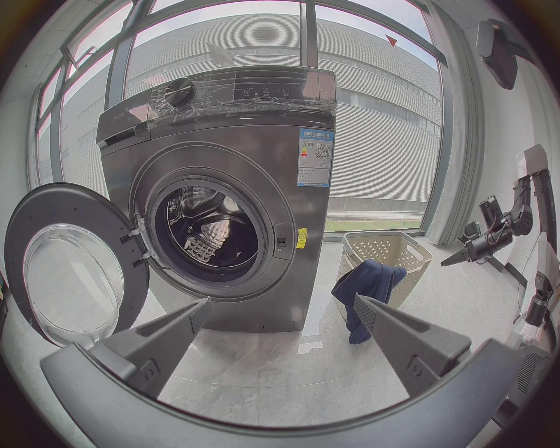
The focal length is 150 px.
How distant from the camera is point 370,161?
3.342 ft

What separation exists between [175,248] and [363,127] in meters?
1.327

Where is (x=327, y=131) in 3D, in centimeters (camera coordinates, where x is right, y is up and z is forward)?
(8.9, 17.2, 25.0)

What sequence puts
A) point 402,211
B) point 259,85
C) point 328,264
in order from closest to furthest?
point 259,85 → point 328,264 → point 402,211

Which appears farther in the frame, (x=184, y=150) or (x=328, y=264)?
(x=328, y=264)

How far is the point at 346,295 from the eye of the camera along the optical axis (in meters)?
0.436

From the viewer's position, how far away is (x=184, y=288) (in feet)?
1.396

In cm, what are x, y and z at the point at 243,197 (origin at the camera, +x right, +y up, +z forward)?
(-7.4, 5.4, 30.5)

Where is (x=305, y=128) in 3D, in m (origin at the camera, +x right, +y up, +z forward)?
(0.046, 0.172, 0.246)

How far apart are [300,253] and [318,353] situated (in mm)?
457

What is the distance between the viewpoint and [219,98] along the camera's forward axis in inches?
8.24

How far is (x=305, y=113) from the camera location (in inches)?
9.11

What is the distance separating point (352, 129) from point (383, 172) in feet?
1.446

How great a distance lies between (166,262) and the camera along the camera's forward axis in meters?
0.375

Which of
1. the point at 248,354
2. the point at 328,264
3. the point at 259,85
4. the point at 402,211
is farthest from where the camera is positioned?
the point at 402,211

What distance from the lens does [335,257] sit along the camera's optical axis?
102.9cm

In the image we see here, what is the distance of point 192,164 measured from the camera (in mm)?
273

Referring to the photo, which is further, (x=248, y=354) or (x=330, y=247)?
(x=330, y=247)

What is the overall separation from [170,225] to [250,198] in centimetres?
29.9

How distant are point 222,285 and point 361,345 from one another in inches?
23.78

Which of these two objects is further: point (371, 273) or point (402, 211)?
point (402, 211)

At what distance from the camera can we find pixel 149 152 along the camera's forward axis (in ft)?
0.799

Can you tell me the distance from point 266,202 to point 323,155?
14.7cm
